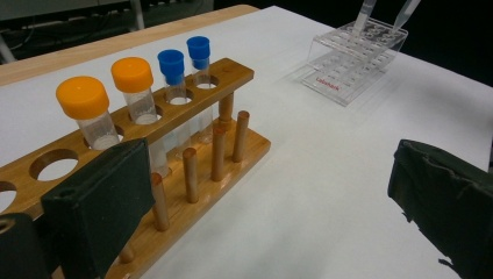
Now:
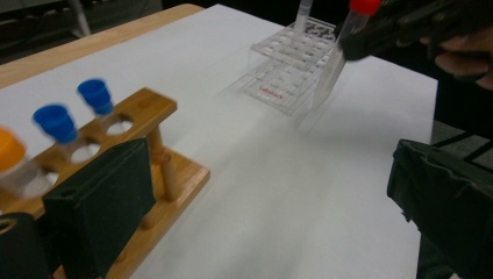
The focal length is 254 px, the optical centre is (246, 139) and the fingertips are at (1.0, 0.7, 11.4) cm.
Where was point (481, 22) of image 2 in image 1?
out of view
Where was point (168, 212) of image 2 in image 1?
[234, 170]
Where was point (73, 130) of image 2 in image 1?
[182, 74]
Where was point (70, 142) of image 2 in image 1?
[178, 84]
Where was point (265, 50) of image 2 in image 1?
[328, 42]
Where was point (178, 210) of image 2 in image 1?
[241, 172]
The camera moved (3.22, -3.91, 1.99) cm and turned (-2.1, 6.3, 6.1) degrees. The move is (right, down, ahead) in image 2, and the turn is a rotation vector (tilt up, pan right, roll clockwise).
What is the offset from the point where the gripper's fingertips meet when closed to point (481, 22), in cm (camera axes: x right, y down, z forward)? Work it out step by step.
In image 1: out of view, so can't triangulate
Estimated depth ≈ 17.0 cm
Right of the camera ≈ 15.9 cm
Down from the camera ≈ -7.9 cm
Offset = (right, down, depth) − fingertips = (15.9, -7.9, 17.0) − (1.0, 0.7, 11.4) = (14.9, -8.6, 5.6) cm
Between the fingers? no
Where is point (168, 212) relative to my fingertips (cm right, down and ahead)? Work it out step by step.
In image 1: (234, 170)
Lens distortion: small
Without the rotation = (234, 170) rotated by (2.1, -6.3, -6.1) degrees = (209, 163)
Parallax in y = 163 − 212 = -49 px
Pixels from centre = 163 − 139 = 24 px
Depth = (focal length × move down − pixels from centre × move ahead) / parallax = (254 × (-3.91) − 24 × 1.99) / (-49) = (-993.14 − 47.76) / (-49) = -1040.9 / (-49) = 21.2 cm
Right of the camera = (x − centre x) × depth / focal length = (168 − 246) × 21.2 / 254 = -6.5 cm
Down from the camera = (y − centre y) × depth / focal length = (212 − 139) × 21.2 / 254 = 6.1 cm
Offset = (right, down, depth) − fingertips = (-6.5, 6.1, 21.2) − (1.0, 0.7, 11.4) = (-7.5, 5.4, 9.8) cm
Between the fingers? no
